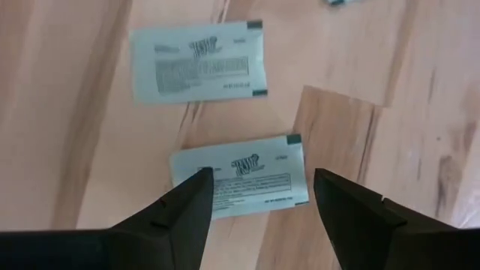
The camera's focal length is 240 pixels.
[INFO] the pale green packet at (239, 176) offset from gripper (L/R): Left by 1.3 cm
